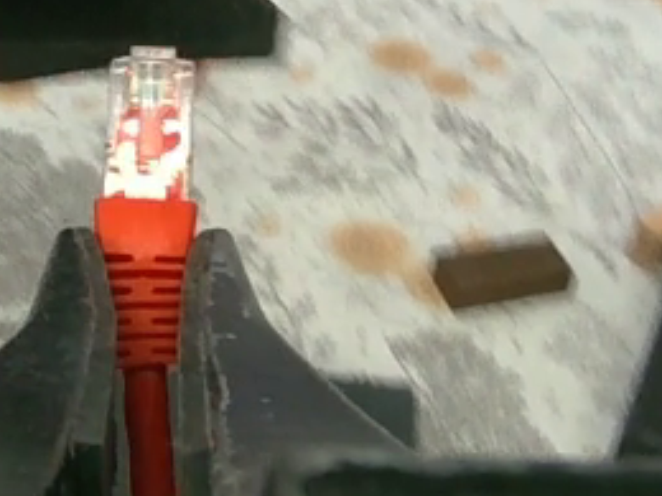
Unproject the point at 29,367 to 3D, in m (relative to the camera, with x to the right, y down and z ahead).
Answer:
(-0.026, 0.010, 0.094)

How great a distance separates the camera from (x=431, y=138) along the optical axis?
637 mm

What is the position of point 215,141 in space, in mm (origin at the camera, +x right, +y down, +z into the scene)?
(-67, -61, 617)

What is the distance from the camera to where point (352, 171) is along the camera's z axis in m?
0.61

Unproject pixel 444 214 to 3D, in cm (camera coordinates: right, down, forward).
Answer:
(5.6, -1.9, 58.7)

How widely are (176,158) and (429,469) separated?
109 millimetres

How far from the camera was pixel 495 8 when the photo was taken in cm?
75.2

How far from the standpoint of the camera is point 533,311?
0.54 meters

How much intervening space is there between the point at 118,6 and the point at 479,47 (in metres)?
0.48

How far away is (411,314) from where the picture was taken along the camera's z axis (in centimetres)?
53.2

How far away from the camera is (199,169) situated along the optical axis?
59.7cm

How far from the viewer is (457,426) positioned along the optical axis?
0.48m

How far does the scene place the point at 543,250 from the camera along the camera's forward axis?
54.9 centimetres

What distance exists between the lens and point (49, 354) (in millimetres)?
97

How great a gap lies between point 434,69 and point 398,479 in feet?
2.19
